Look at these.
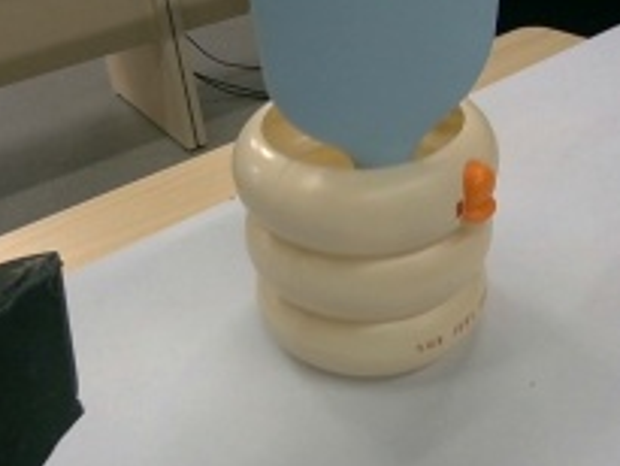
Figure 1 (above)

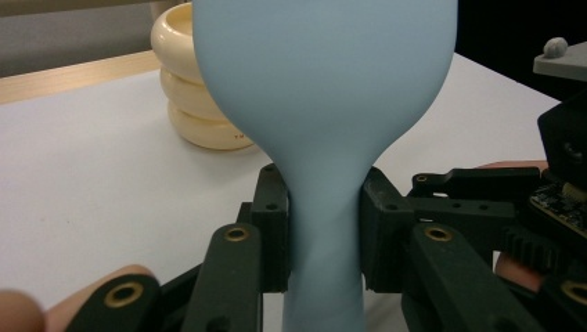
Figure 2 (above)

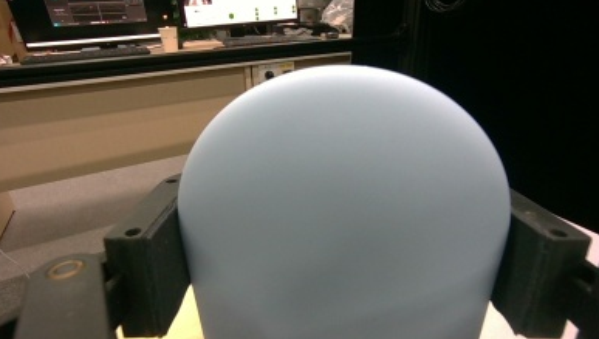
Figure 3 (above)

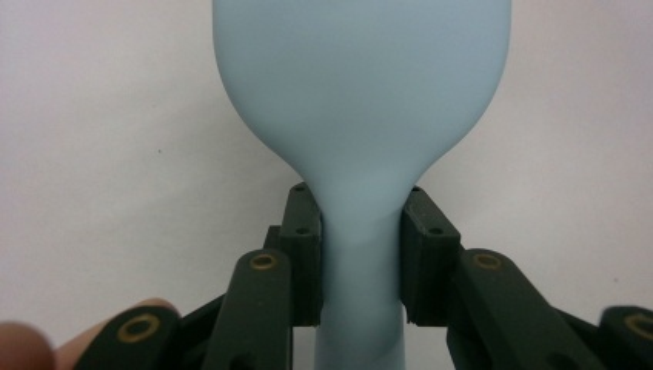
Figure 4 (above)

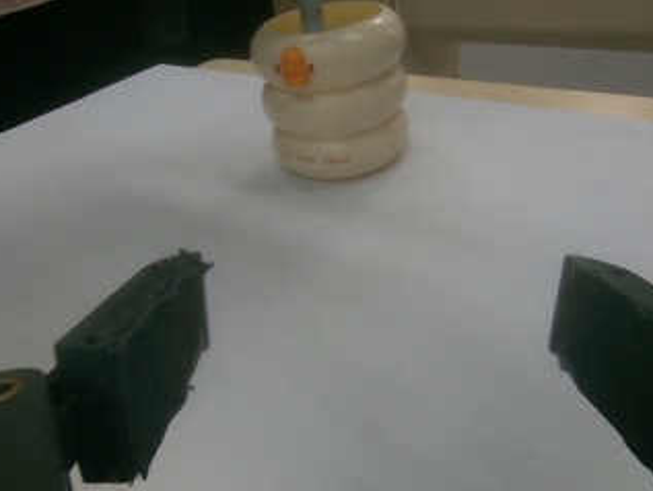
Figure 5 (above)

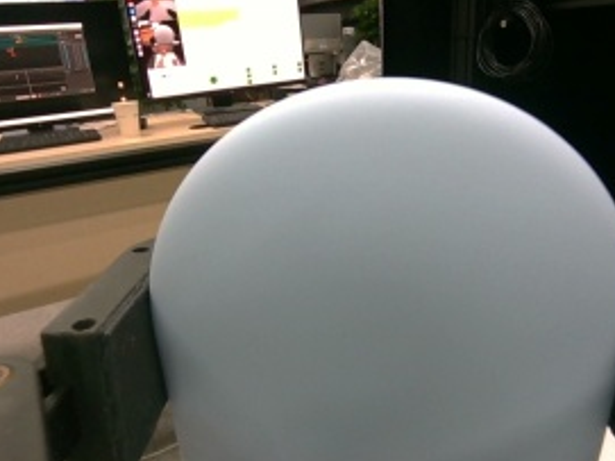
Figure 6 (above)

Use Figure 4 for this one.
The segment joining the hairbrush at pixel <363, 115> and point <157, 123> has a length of 11.7cm.
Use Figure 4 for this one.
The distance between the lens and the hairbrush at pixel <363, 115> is 7.3cm.
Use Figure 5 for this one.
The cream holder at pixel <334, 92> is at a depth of 28.1cm.
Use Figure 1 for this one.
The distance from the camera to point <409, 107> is 20.2cm.
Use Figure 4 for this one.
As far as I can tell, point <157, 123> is 15.3cm from the camera.
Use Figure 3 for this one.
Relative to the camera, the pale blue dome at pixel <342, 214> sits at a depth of 6.7cm.
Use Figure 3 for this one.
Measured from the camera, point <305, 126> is 6.8cm away.
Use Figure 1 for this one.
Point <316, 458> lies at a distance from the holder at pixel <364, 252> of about 8.2cm.
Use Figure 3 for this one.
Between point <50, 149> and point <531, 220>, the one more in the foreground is point <531, 220>.
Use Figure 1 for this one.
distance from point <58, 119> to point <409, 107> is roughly 220.5cm
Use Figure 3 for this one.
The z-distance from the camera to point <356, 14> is 118.5cm.
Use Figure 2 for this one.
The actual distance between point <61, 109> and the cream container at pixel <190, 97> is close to 16.3cm.
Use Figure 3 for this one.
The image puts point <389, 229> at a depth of 6.7cm.
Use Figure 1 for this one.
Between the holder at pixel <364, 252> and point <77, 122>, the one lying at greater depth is point <77, 122>.
